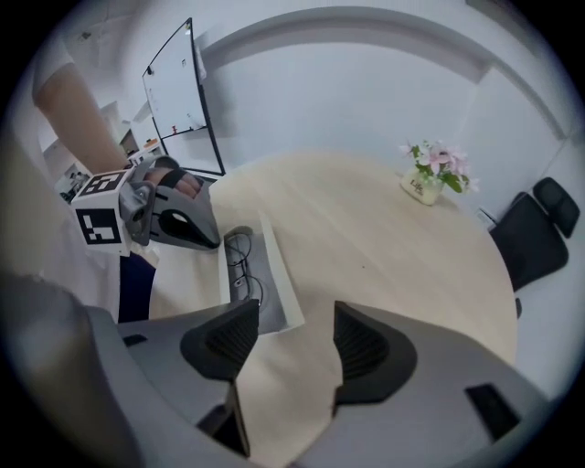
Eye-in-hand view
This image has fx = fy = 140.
**Question:** Estimate the camera's range to pixel <233, 283>.
**Answer:** 181 mm

**Question:** Estimate the camera's range to pixel <215, 227>.
**Answer:** 185 mm

**Question:** What is the depth value of pixel <247, 242>?
**Answer:** 226 mm

**Question:** From this vantage point, how far off is pixel <329, 229>?
**Answer:** 245 mm

**Question:** Tell me whether pixel <218, 313> is closer to the camera than pixel <233, 195>.
**Answer:** yep

